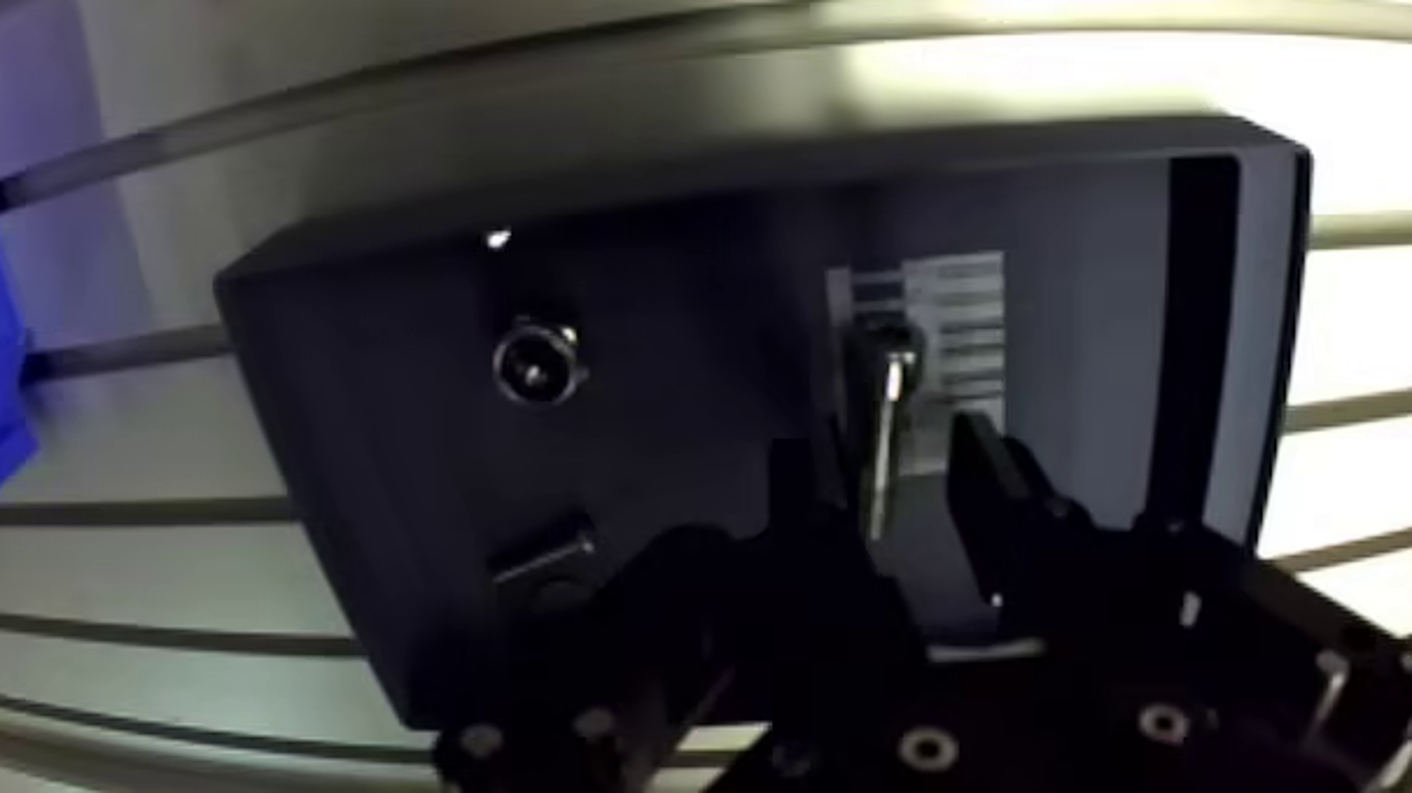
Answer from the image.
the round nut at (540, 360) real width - 18 mm
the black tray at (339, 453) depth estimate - 185 mm
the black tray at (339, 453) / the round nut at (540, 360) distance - 53 mm
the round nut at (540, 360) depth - 178 mm
